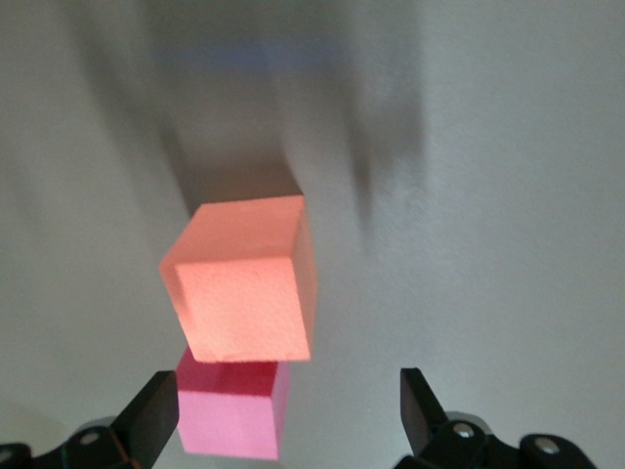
What's the distance to the spot at (220, 388) from the camera position (centimetres)? 20.6 cm.
Tell me how far into the scene the spot at (226, 218) sits, measured from the camera. Answer in centimetres. 19.3 cm.
Length of the straight line joining the spot at (498, 169) and the spot at (331, 394) (centimetres)? 19.7 cm.
At what distance from the camera does the spot at (331, 394) appear (centimetres)? 28.5 cm.
Of the spot at (486, 372) and the spot at (498, 169), which has the smaller depth? The spot at (498, 169).
Can you measure the spot at (205, 35) to the spot at (366, 81) (centimetres)? 7.6 cm.
Where along the depth axis is the spot at (366, 81), counting from the camera (centimetres)? 17.5 cm.
